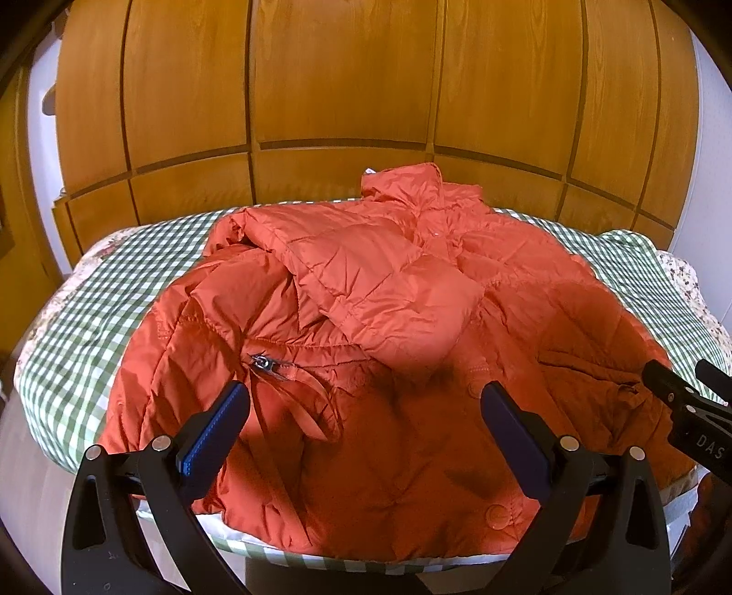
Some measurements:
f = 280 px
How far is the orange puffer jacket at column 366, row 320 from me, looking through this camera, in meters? 0.189
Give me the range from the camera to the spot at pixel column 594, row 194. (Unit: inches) 22.4
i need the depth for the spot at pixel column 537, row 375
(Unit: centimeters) 19.2
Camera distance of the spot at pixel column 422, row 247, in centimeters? 37.3
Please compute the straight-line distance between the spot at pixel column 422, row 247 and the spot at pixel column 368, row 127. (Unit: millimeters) 317
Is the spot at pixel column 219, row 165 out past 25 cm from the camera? yes
